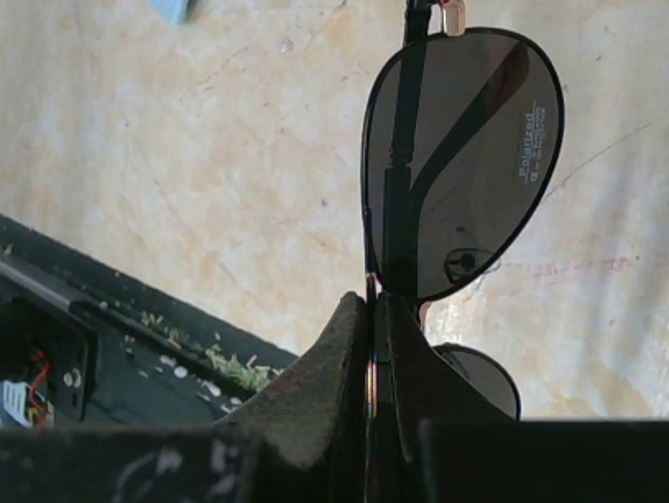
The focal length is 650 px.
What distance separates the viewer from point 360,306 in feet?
0.434

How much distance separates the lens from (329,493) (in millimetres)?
48

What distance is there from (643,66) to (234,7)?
0.241 metres

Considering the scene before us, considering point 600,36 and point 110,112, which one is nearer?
point 600,36

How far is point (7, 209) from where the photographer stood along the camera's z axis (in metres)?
0.594

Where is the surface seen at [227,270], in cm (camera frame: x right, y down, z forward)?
(-6.3, 1.1, 39.5)

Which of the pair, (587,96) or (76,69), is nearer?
(587,96)

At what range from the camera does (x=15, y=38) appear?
568 millimetres

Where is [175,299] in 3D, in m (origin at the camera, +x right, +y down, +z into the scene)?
(-0.105, 0.032, 0.444)

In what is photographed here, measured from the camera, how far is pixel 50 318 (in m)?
0.523

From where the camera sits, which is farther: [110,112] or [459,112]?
[110,112]

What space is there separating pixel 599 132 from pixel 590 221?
3.5 cm

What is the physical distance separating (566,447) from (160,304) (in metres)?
0.445

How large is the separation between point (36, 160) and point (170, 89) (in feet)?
0.629

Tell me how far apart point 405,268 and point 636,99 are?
0.141m

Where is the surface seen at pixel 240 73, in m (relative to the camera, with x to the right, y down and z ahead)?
(-0.054, -0.104, 0.376)

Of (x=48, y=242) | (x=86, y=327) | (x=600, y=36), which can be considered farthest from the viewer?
(x=48, y=242)

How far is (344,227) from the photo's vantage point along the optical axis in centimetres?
33.1

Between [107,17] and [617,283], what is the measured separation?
398 millimetres

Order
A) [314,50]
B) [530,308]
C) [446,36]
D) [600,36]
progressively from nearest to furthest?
1. [446,36]
2. [600,36]
3. [530,308]
4. [314,50]

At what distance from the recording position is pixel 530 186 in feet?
0.491

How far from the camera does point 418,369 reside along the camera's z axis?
9.7 cm

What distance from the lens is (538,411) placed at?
0.871ft
